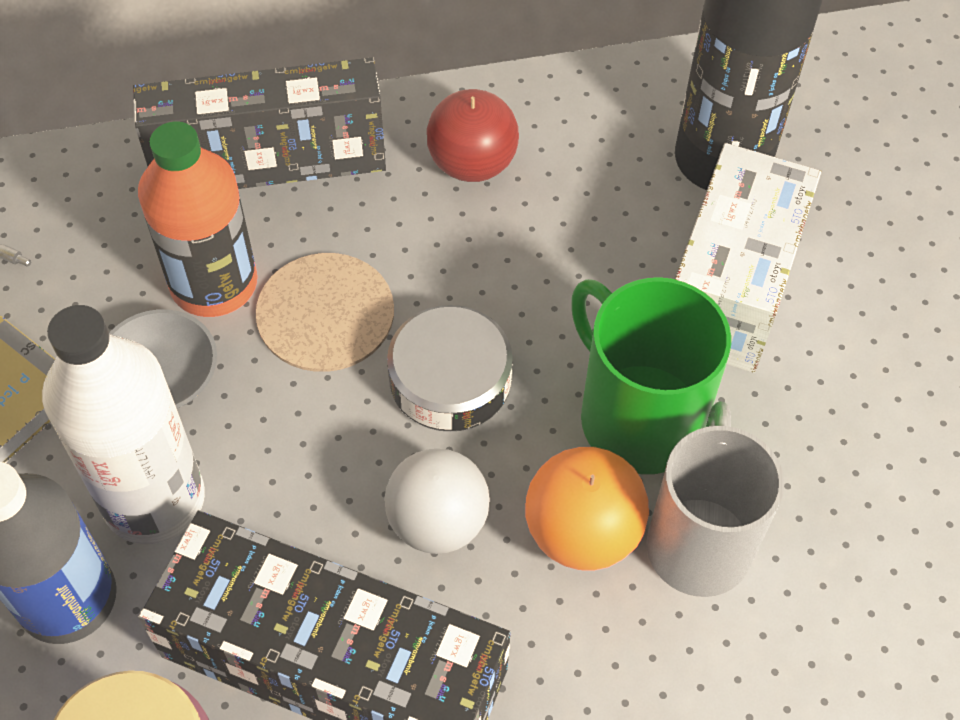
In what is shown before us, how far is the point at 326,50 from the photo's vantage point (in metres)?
1.57

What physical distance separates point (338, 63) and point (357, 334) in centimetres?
19.8

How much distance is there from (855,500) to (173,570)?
1.458 ft

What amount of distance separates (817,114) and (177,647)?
25.03 inches

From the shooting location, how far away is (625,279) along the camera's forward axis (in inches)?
39.70

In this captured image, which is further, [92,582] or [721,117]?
[721,117]

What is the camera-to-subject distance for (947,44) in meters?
1.13

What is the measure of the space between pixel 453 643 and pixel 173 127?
0.37m

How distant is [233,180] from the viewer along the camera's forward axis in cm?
91.1

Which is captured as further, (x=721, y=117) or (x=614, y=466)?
(x=721, y=117)

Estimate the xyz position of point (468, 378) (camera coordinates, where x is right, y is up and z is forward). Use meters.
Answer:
(-0.008, -0.012, 0.924)

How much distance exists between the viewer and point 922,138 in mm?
1078

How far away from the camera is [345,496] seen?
0.92 m

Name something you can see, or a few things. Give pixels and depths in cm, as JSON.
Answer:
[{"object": "box", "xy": [748, 242], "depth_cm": 92.9}, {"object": "ball", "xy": [437, 501], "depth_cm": 84.7}]

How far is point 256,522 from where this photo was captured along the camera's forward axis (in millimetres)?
908

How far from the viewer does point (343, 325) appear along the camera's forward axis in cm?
98.1

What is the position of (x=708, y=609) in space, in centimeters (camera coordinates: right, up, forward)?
(14.6, -15.9, 88.0)

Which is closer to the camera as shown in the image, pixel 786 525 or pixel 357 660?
pixel 357 660
